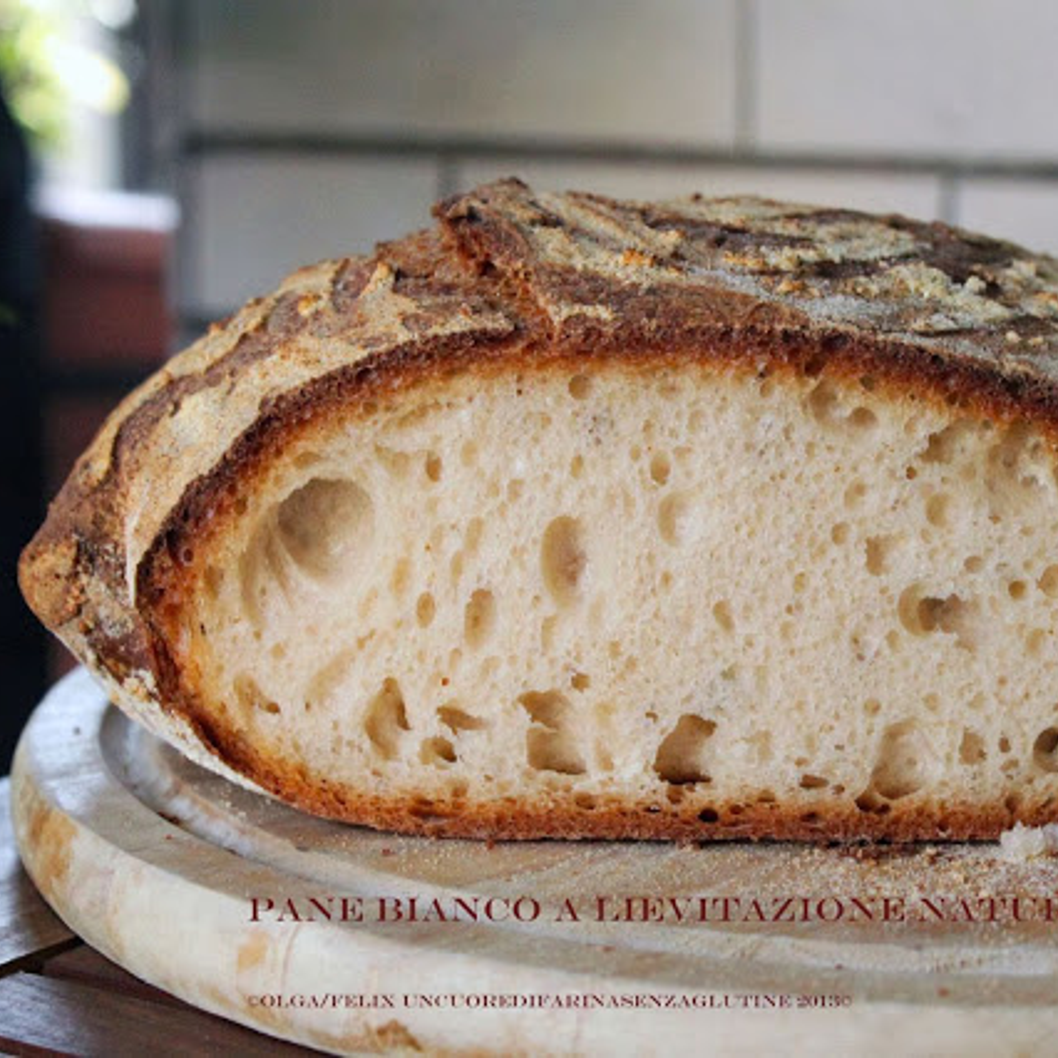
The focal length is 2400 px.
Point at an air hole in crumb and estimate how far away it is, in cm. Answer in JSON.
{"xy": [326, 525], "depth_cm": 40.3}
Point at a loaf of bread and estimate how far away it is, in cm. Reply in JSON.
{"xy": [728, 530], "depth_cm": 38.9}
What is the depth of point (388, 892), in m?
0.374
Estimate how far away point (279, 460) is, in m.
0.391
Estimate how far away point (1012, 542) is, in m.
0.390
